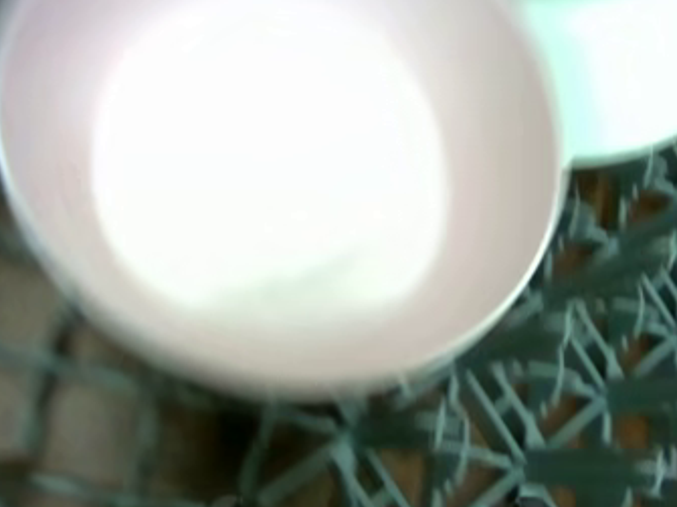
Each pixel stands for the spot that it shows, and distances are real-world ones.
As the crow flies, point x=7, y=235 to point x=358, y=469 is 6 in.
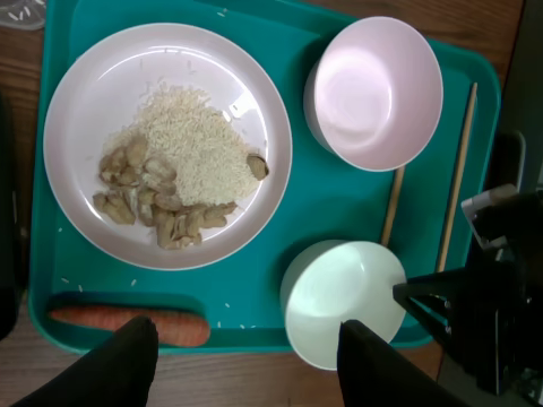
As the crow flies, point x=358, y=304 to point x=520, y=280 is 6 in.
